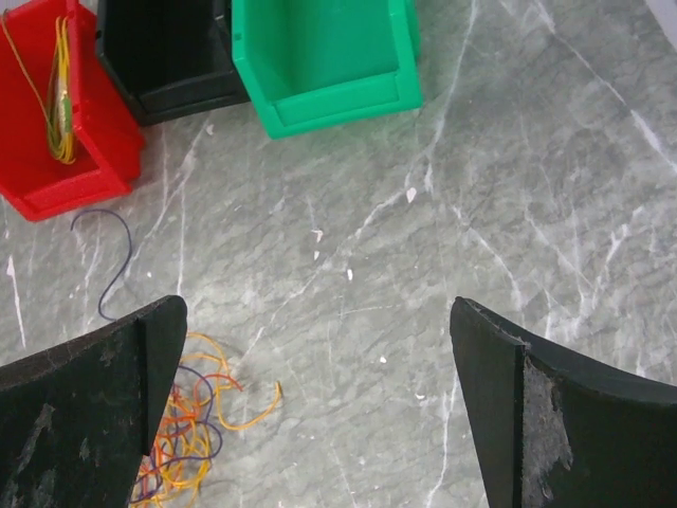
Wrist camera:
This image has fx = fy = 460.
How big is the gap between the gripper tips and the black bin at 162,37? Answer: Roughly 0.391 metres
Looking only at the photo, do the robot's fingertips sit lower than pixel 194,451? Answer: No
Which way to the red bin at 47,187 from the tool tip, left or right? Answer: Left
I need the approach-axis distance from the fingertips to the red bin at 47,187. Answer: Roughly 0.222 metres
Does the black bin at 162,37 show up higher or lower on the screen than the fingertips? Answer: Higher
